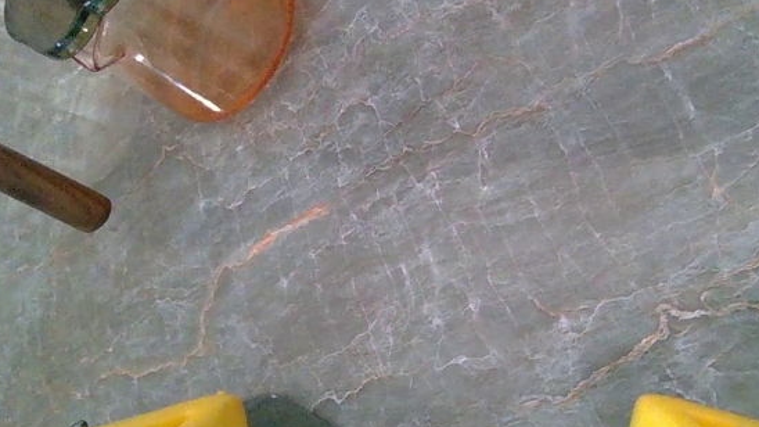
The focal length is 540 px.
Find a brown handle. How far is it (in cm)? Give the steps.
Pixel: (20, 176)
Endpoints: (33, 207), (52, 169)
Apparent size = √((52 − 33)² + (207 − 169)²) = 42 px
Physical size ≈ 2.2 cm
Depth = focal length × physical size ÷ apparent size = 540 × 2.2 ÷ 42 = 28.3 cm
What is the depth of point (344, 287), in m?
0.243
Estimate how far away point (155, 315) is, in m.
0.304
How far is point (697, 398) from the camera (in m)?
0.169
